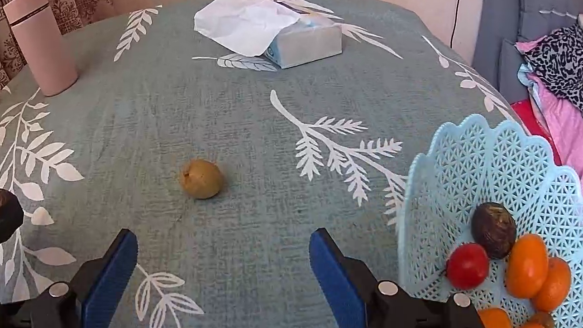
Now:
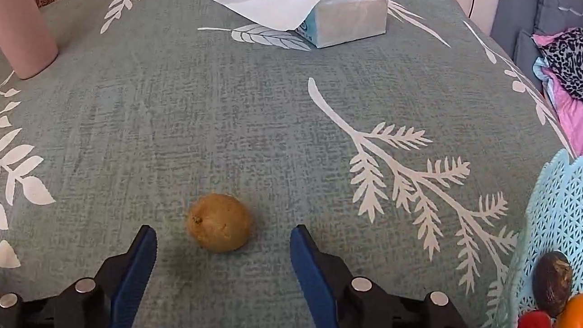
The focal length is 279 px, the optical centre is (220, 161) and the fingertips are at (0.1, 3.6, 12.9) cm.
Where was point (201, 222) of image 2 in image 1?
[188, 175]
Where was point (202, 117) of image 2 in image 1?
[192, 119]
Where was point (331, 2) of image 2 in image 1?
[289, 33]
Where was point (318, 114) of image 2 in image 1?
[276, 114]
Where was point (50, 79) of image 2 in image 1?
[73, 96]
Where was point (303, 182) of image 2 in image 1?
[261, 157]
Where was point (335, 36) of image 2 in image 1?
[296, 58]
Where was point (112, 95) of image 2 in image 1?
[127, 107]
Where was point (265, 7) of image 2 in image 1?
[241, 39]
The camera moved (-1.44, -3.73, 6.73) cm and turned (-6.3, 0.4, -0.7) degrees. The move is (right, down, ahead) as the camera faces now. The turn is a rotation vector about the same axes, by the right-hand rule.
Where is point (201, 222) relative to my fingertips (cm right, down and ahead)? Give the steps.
Same point in image 1: (188, 175)
Lens distortion: small
Without the rotation = (188, 175) rotated by (6.3, -0.4, 0.7) degrees = (186, 144)
Disparity in y = 144 - 222 = -78 px
Pixels from centre = 144 - 161 = -17 px
Depth = (focal length * move down - pixels from centre * move ahead) / disparity = (279 * (-3.73) - (-17) * 6.73) / (-78) = (-1040.67 - (-114.41)) / (-78) = -926.26 / (-78) = 11.9 cm
Right of the camera = (x - centre x) * depth / focal length = (201 - 220) * 11.9 / 279 = -0.8 cm
Down from the camera = (y - centre y) * depth / focal length = (222 - 161) * 11.9 / 279 = 2.6 cm
Offset = (right, down, depth) - fingertips = (-0.8, 2.6, 11.9) - (0.1, 3.6, 12.9) = (-0.9, -1.0, -1.0) cm
Between the fingers? maybe
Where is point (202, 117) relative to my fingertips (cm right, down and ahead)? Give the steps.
Same point in image 1: (192, 119)
Lens distortion: small
Without the rotation = (192, 119) rotated by (6.3, -0.4, 0.7) degrees = (190, 87)
Disparity in y = 87 - 117 = -30 px
Pixels from centre = 87 - 161 = -74 px
Depth = (focal length * move down - pixels from centre * move ahead) / disparity = (279 * (-3.73) - (-74) * 6.73) / (-30) = (-1040.67 - (-498.02)) / (-30) = -542.65 / (-30) = 18.1 cm
Right of the camera = (x - centre x) * depth / focal length = (202 - 220) * 18.1 / 279 = -1.2 cm
Down from the camera = (y - centre y) * depth / focal length = (117 - 161) * 18.1 / 279 = -2.9 cm
Offset = (right, down, depth) - fingertips = (-1.2, -2.9, 18.1) - (0.1, 3.6, 12.9) = (-1.3, -6.5, 5.2) cm
Between the fingers? no
